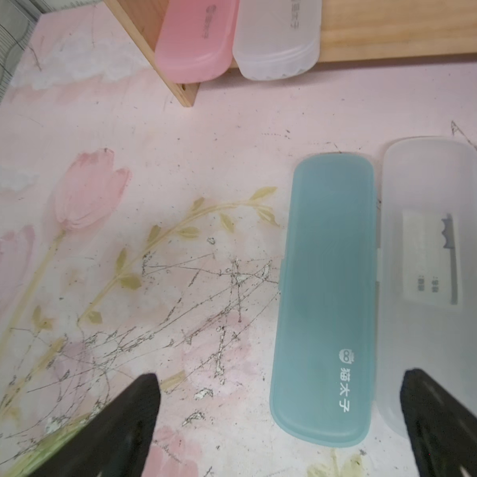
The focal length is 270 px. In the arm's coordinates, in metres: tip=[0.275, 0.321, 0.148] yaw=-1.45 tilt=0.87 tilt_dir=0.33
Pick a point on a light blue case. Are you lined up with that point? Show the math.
Light blue case: at (322, 376)
Where the gripper would land if lowered straight down: (316, 366)
Error right in the image ≈ 0.004 m
Error up in the image ≈ -0.007 m
Image right, in the arm's axes = (cos(yaw), sin(yaw)) = (cos(-1.45), sin(-1.45)) = (0.121, -0.993)
Image up, in the arm's axes = (-sin(yaw), cos(yaw)) = (0.993, 0.121)
Move = error right × image right + error up × image up = 0.004 × (0.121, -0.993) + (-0.007) × (0.993, 0.121) = (-0.006, -0.005) m
Goal = tip + move = (0.275, 0.321) + (-0.006, -0.005) = (0.269, 0.316) m
Distance to move = √((-0.006)² + (-0.005)²) = 0.008 m
Lined up (within 0.02 m)? 0.008 < 0.02, so yes
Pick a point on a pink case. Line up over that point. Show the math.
Pink case: at (192, 50)
Where the gripper would land if lowered straight down: (316, 366)
Error right in the image ≈ -0.091 m
Error up in the image ≈ 0.242 m
Image right, in the arm's axes = (cos(yaw), sin(yaw)) = (cos(-1.45), sin(-1.45)) = (0.121, -0.993)
Image up, in the arm's axes = (-sin(yaw), cos(yaw)) = (0.993, 0.121)
Move = error right × image right + error up × image up = -0.091 × (0.121, -0.993) + 0.242 × (0.993, 0.121) = (0.229, 0.120) m
Goal = tip + move = (0.275, 0.321) + (0.229, 0.120) = (0.504, 0.441) m
Distance to move = √(0.229² + 0.120²) = 0.259 m
Lined up to begin with (within 0.02 m)? 0.259 ≥ 0.02, so no
